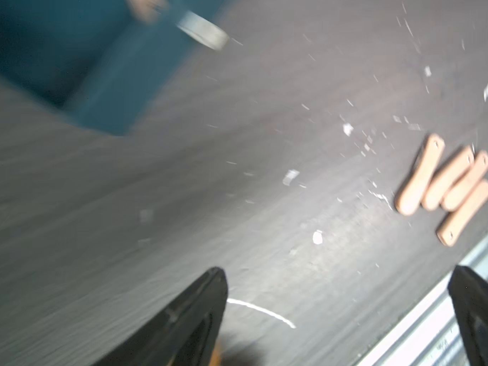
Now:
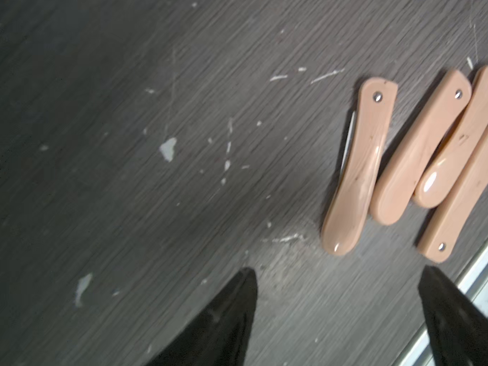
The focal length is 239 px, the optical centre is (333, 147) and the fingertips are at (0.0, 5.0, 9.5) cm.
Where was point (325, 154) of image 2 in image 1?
[405, 162]
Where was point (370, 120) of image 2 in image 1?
[431, 153]
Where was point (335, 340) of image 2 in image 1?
[386, 271]
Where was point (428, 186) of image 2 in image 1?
[449, 198]
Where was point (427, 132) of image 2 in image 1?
[453, 170]
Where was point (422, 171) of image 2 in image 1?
[448, 188]
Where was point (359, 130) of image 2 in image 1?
[426, 155]
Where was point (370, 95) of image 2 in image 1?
[433, 141]
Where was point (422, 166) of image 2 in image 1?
[448, 186]
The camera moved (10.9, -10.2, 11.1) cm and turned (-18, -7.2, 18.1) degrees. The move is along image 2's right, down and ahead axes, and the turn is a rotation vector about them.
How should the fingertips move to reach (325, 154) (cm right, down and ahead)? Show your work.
Match in image 1: (405, 162)
Lens distortion: small
With the camera's turn undone = (405, 162) rotated by (18, 7.2, -18.1) degrees = (432, 55)
Disparity in x = 432 − 325 = 107 px
Pixels from centre = 432 − 333 = 99 px
Depth = (focal length × move right − pixels from centre × move ahead) / disparity = (239 × 10.9 − 99 × 11.1) / 107 = (2605.1 − 1098.9) / 107 = 1506.2 / 107 = 14.1 cm
Right of the camera = (x − centre x) × depth / focal length = (325 − 333) × 14.1 / 239 = -0.5 cm
Down from the camera = (y − centre y) × depth / focal length = (154 − 147) × 14.1 / 239 = 0.4 cm
From the fingertips = (right, down, depth) − fingertips = (-0.5, 0.4, 14.1) − (0.0, 5.0, 9.5) = (-0.5, -4.6, 4.6) cm
Between the fingers? no
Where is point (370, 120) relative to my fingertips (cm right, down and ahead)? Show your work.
Match in image 1: (431, 153)
Lens distortion: small
With the camera's turn undone = (431, 153) rotated by (18, 7.2, -18.1) degrees = (460, 34)
Disparity in x = 460 − 370 = 90 px
Pixels from centre = 460 − 333 = 127 px
Depth = (focal length × move right − pixels from centre × move ahead) / disparity = (239 × 10.9 − 127 × 11.1) / 90 = (2605.1 − 1409.7) / 90 = 1195.4 / 90 = 13.3 cm
Right of the camera = (x − centre x) × depth / focal length = (370 − 333) × 13.3 / 239 = 2.1 cm
Down from the camera = (y − centre y) × depth / focal length = (120 − 147) × 13.3 / 239 = -1.5 cm
From the fingertips = (right, down, depth) − fingertips = (2.1, -1.5, 13.3) − (0.0, 5.0, 9.5) = (2.1, -6.5, 3.8) cm
Between the fingers? no
